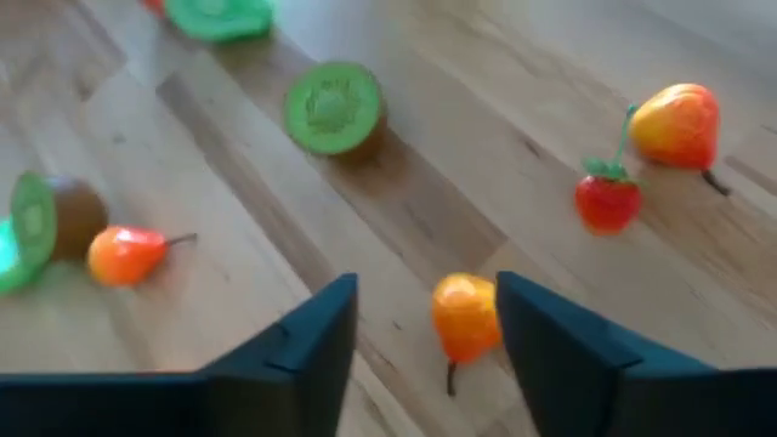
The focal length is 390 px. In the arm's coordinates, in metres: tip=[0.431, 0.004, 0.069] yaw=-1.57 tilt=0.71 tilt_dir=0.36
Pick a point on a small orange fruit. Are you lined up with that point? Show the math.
Small orange fruit: pixel (465, 317)
Where the gripper would land, going straight down: (461, 301)
Error right in the image ≈ 0.001 m
Error up in the image ≈ -0.006 m
Image right, in the arm's axes = (cos(yaw), sin(yaw)) = (cos(-1.57), sin(-1.57)) = (0.001, -1.000)
Image up, in the arm's axes = (-sin(yaw), cos(yaw)) = (1.000, 0.001)
Move = error right × image right + error up × image up = 0.001 × (0.001, -1.000) + (-0.006) × (1.000, 0.001) = (-0.006, -0.001) m
Goal = tip + move = (0.431, 0.004) + (-0.006, -0.001) = (0.425, 0.003) m
Distance to move = √((-0.006)² + (-0.001)²) = 0.006 m
Lined up (within 0.02 m)? 0.006 < 0.02, so yes
